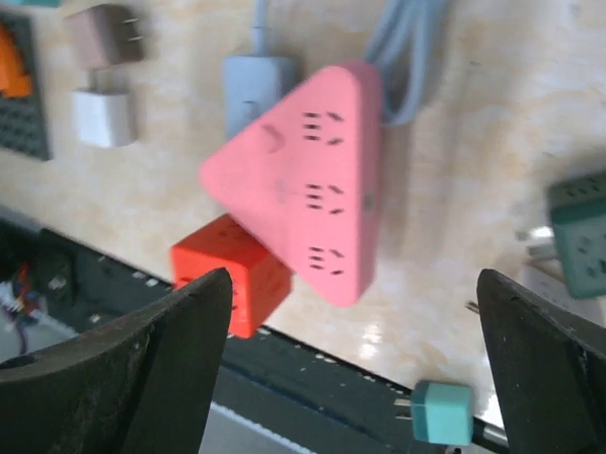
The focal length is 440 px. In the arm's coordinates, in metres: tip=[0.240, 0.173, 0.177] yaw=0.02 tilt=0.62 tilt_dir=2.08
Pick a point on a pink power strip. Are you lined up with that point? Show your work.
Pink power strip: at (290, 175)
Going straight down, the gripper lands at: (438, 169)
Offset right in the picture: about -0.076 m
Offset up in the picture: about 0.006 m
Picture right, in the arm's axes = (cos(yaw), sin(yaw)) = (cos(0.02), sin(0.02)) = (1.000, 0.020)
Picture up, in the arm's axes = (-sin(yaw), cos(yaw)) = (-0.020, 1.000)
Move = offset right * picture right + offset up * picture up = -0.076 * (1.000, 0.020) + 0.006 * (-0.020, 1.000) = (-0.076, 0.004) m
New position = tip + move = (0.240, 0.173) + (-0.076, 0.004) = (0.164, 0.177) m
Length of the move = sqrt((-0.076)^2 + 0.004^2) = 0.076 m
Lined up (within 0.02 m)? 0.076 >= 0.02, so no
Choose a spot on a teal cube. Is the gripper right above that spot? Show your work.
Teal cube: at (443, 418)
Going straight down, the gripper lands at: (438, 169)
Offset right in the picture: about 0.018 m
Offset up in the picture: about -0.188 m
Picture right, in the arm's axes = (cos(yaw), sin(yaw)) = (cos(0.02), sin(0.02)) = (1.000, 0.020)
Picture up, in the arm's axes = (-sin(yaw), cos(yaw)) = (-0.020, 1.000)
Move = offset right * picture right + offset up * picture up = 0.018 * (1.000, 0.020) + (-0.188) * (-0.020, 1.000) = (0.022, -0.188) m
New position = tip + move = (0.240, 0.173) + (0.022, -0.188) = (0.262, -0.015) m
Length of the move = sqrt(0.022^2 + (-0.188)^2) = 0.189 m
Lined up (within 0.02 m)? 0.189 >= 0.02, so no
